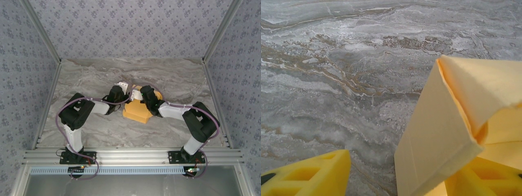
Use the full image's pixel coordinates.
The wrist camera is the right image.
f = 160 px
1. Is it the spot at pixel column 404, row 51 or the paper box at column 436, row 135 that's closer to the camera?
the paper box at column 436, row 135
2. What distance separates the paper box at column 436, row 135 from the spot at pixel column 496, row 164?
1.2 inches
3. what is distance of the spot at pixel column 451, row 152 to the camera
2.3 inches
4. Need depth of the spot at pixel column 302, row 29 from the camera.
8.3 inches
